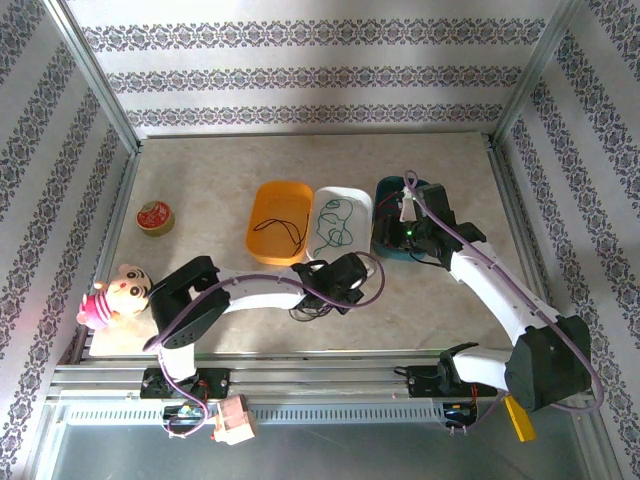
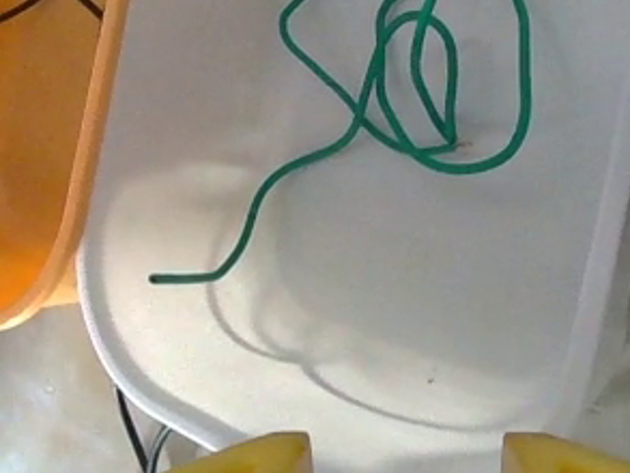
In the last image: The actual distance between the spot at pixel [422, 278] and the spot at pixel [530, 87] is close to 2.7 inches.
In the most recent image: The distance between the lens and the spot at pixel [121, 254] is 10.6 inches.
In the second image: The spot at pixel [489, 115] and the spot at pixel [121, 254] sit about 4.7 inches from each other.
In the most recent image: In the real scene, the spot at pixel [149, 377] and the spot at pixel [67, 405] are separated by 5.2 inches, point to point.
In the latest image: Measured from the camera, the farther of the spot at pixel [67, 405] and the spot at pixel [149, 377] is the spot at pixel [67, 405].
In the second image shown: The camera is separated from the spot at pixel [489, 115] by 9.9 inches.
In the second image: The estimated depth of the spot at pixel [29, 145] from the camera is 15.1 inches.
